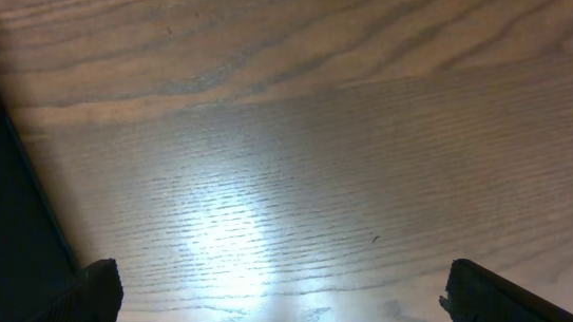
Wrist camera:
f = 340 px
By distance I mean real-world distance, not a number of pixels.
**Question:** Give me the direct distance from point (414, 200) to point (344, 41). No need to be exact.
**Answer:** About 13 centimeters, straight-line.

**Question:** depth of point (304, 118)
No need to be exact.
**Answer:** The camera is 24 centimeters from point (304, 118).

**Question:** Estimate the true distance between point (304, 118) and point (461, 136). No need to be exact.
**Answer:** Approximately 11 centimeters.

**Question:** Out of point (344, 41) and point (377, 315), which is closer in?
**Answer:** Point (344, 41) sits closer.

